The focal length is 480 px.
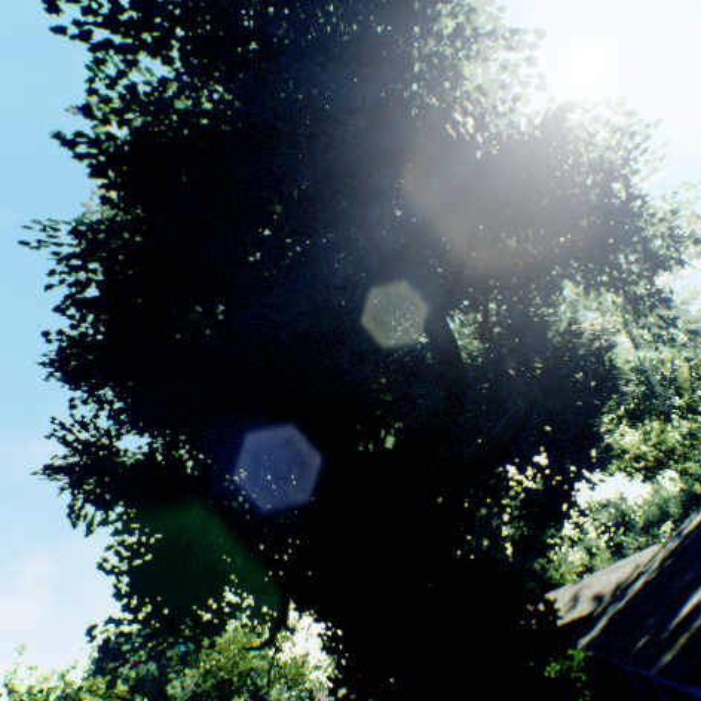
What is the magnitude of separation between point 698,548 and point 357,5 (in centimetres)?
947

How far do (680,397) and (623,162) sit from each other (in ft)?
72.9

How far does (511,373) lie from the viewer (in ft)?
63.8

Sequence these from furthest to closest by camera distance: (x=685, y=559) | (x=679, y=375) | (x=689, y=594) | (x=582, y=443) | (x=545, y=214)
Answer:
1. (x=679, y=375)
2. (x=582, y=443)
3. (x=545, y=214)
4. (x=685, y=559)
5. (x=689, y=594)

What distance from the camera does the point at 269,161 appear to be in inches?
476

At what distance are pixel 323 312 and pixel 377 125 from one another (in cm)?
570

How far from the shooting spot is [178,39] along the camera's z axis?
10.5 meters

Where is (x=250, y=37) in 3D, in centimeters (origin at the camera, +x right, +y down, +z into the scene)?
(-242, -743, 1186)

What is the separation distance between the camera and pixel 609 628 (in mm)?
4920

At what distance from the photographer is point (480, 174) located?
15.9 m

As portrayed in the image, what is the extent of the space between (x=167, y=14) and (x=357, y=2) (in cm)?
403

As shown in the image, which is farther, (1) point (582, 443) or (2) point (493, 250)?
(1) point (582, 443)

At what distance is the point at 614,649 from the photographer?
309cm

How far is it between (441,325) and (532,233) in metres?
3.92

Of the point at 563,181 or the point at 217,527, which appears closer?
the point at 563,181

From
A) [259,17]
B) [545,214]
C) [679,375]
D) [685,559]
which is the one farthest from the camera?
[679,375]

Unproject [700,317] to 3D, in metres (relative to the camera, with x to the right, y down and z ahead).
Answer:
(10.59, -0.96, 14.68)

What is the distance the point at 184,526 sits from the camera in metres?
15.0

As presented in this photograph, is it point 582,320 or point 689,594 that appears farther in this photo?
point 582,320

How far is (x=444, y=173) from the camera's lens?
16005mm

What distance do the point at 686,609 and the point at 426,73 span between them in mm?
10344

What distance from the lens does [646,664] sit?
181cm

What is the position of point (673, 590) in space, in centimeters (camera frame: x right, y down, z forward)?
(215, 161, 310)
